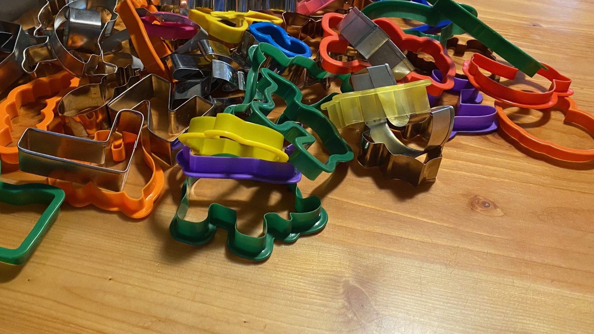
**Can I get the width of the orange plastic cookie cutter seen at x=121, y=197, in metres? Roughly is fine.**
0.06

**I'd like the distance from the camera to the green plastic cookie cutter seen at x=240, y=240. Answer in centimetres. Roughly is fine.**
38

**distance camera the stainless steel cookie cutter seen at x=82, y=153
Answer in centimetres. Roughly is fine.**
42

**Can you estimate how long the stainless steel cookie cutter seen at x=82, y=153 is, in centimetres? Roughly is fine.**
7

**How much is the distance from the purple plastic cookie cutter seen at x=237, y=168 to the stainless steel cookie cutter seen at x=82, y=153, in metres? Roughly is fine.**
0.10

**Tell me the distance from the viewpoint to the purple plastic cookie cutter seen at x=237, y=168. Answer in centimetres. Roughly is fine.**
41

